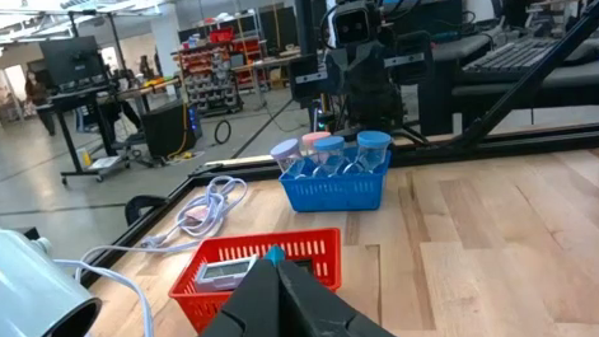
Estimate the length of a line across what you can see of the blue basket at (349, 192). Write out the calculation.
True span ~ 13.8 cm
Opposite edges: (290, 201), (384, 180)
Span in pixels = sqrt((384 - 290)**2 + (201 - 180)**2) = 96 px
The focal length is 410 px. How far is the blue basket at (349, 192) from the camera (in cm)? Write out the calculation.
Distance = focal length * true span / span in pixels = 410 * 13.8 / 96 = 58.9 cm
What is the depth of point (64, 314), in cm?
30.6
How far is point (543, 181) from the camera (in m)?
0.562
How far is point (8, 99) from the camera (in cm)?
523.2
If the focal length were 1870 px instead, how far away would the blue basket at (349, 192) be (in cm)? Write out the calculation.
Distance = focal length * true span / span in pixels = 1870 * 13.8 / 96 = 268.8 cm
